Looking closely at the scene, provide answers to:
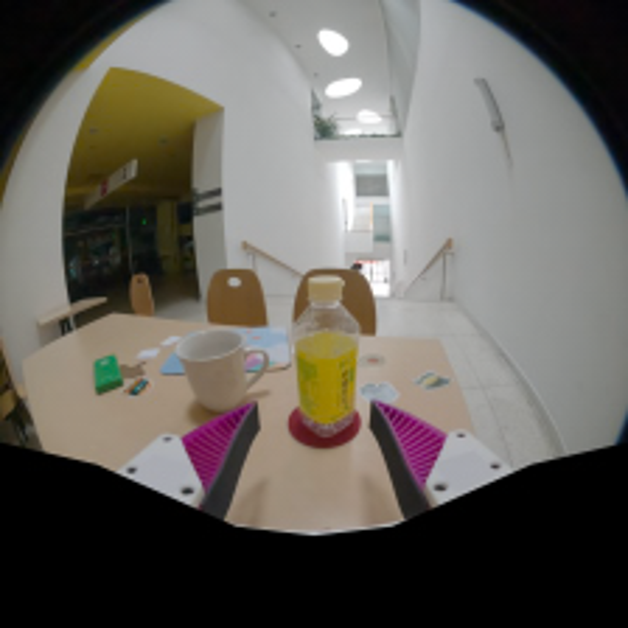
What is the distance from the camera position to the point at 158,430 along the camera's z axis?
0.410 metres

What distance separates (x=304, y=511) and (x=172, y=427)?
0.337 meters

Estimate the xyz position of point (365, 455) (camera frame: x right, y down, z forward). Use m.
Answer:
(0.091, 0.250, 0.373)

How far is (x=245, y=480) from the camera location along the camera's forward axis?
0.324 metres

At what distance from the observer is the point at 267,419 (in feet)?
1.569

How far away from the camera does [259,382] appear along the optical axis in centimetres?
60.8

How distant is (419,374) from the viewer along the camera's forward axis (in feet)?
1.966

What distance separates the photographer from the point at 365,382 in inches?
23.10

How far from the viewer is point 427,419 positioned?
1.427 ft

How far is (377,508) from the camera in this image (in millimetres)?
263

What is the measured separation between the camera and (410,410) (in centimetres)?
47.0

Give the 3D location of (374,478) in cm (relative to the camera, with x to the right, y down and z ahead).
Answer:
(9.7, 26.6, 32.2)

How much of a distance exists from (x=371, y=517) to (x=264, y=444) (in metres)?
0.242

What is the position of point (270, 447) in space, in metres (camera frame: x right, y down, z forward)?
(-0.081, 0.249, 0.404)

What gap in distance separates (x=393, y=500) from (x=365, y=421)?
0.635 feet
